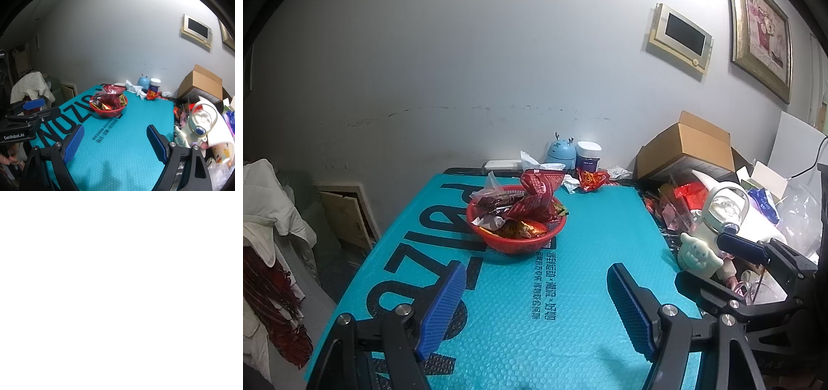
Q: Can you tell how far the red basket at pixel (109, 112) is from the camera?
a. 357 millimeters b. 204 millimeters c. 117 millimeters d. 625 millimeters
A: a.
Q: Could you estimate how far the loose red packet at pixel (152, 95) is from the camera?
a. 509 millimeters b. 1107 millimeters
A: a.
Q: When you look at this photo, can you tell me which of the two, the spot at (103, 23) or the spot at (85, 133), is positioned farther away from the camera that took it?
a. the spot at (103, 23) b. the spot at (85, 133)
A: a.
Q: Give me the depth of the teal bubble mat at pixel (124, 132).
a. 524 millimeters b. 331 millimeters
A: b.
